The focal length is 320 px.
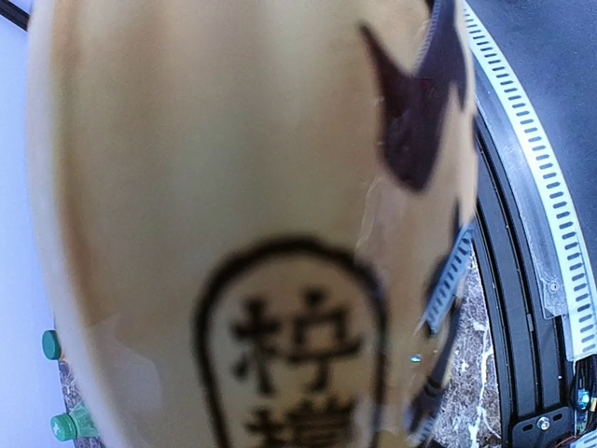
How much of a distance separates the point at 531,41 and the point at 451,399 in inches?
17.14

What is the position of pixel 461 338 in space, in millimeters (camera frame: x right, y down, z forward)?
(164, 109, 266)

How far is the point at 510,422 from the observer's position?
22.5 cm

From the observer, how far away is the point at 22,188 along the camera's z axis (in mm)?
510

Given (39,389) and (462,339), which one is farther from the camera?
(39,389)

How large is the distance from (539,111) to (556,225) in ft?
0.43

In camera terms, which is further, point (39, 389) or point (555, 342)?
point (39, 389)

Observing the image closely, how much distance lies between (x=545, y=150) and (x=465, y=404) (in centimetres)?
27.6

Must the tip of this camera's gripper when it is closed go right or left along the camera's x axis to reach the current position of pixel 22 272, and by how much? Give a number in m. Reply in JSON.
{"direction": "left", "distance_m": 0.536}

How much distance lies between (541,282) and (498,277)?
1.91 inches

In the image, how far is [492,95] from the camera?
0.29 metres

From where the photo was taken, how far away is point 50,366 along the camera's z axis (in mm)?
474

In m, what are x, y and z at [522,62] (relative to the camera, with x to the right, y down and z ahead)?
(0.284, -0.200, 0.284)

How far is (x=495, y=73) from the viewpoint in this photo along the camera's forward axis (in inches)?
11.65

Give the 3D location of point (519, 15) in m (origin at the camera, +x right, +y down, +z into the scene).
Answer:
(0.311, -0.286, 0.292)

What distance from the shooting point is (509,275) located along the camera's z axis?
0.26 meters

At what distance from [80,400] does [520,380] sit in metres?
0.65

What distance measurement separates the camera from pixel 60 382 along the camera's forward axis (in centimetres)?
48.2

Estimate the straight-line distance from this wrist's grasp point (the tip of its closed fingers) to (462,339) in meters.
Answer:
0.24

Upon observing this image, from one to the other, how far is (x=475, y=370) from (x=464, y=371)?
1.2 cm

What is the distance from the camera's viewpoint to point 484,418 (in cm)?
23.7

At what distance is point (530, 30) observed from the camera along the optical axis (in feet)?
0.93

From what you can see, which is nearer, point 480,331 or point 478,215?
point 480,331

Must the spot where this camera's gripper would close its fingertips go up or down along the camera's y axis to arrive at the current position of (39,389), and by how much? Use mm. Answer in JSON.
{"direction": "down", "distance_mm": 266}

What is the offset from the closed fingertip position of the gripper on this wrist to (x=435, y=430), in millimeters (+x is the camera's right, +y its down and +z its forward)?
(142, 152, 161)
